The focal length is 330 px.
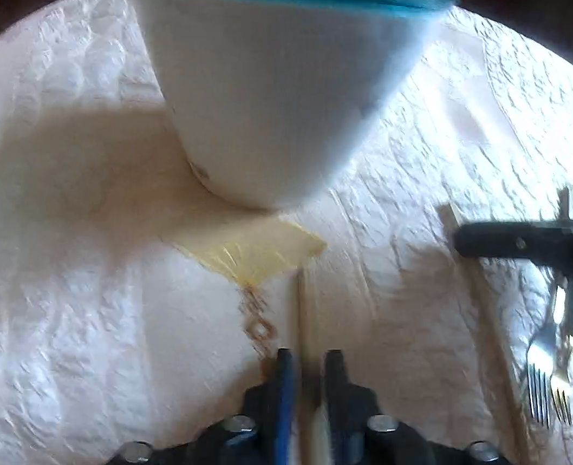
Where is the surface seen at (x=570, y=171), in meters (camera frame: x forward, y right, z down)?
(0.235, 0.271, -0.073)

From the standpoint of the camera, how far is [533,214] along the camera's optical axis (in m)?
0.194

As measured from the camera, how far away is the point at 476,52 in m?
0.250

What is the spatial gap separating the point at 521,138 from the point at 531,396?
22.0 cm

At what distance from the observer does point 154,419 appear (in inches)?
4.28

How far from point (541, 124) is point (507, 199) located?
0.508ft

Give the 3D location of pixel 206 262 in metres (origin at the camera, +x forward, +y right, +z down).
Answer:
(0.147, -0.036, 0.013)

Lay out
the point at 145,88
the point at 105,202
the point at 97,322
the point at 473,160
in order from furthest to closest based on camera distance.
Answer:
the point at 473,160 → the point at 145,88 → the point at 105,202 → the point at 97,322

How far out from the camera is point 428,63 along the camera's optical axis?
0.795ft

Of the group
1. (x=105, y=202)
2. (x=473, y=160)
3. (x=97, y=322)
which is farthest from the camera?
(x=473, y=160)

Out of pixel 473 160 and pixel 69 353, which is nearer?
pixel 69 353

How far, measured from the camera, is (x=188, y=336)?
129 millimetres

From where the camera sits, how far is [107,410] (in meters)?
0.107

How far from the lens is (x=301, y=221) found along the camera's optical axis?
0.539 feet

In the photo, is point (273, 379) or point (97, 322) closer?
point (273, 379)

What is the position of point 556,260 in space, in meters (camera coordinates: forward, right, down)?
(0.092, 0.097, 0.006)

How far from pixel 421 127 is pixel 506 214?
0.083m

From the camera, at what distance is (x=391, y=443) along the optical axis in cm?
6.7

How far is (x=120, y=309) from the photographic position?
0.130 m

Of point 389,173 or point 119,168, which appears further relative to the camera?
point 389,173

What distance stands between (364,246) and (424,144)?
9.6 cm

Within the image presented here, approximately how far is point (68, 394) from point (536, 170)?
0.346m

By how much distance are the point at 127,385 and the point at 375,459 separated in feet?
0.327
